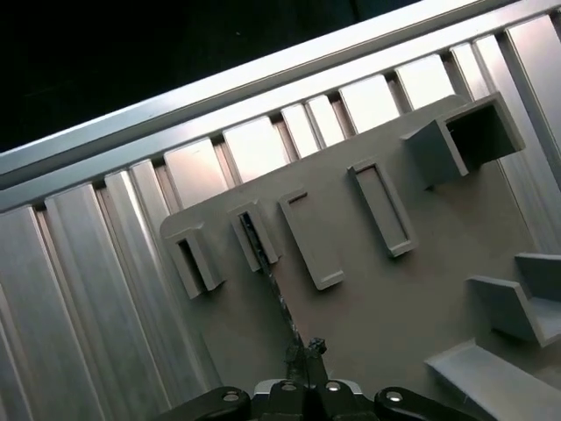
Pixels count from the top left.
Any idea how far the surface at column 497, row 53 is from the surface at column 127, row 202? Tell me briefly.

About 0.257 m apart.

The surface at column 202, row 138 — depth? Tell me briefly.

Roughly 0.219 m from the viewpoint.

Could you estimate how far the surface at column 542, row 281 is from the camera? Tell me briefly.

Around 0.197 m.

